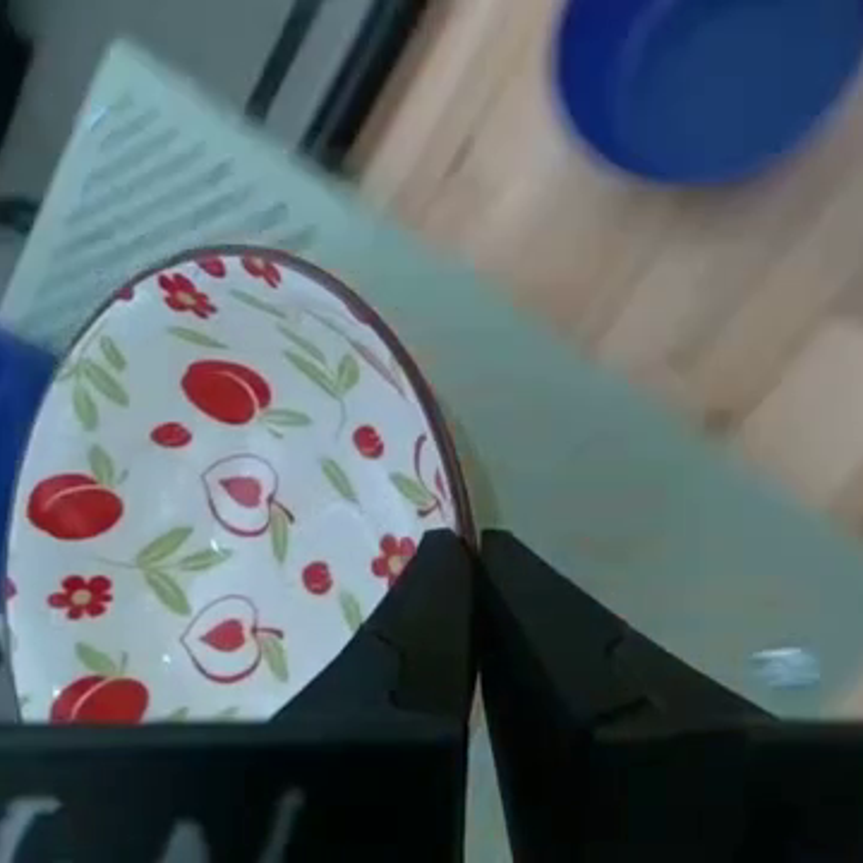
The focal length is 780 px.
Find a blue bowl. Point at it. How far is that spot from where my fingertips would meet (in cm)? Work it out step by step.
Where the fingertips would meet: pixel (476, 575), depth ≈ 11.0 cm
Blue bowl: pixel (703, 82), depth ≈ 32.5 cm
Ahead = object depth - fingertip depth = 32.5 - 11.0 = 21.5 cm
Right of the fingertips ≈ 11.6 cm
Down from the fingertips ≈ -17.0 cm
Distance = √(ahead² + right² + down²) = √(21.5² + 11.6² + (-17.0)²) = 29.8 cm
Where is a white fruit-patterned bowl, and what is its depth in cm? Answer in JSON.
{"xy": [240, 475], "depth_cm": 16.5}
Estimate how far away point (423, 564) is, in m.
0.093
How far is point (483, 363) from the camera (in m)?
0.212
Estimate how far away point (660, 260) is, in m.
0.334
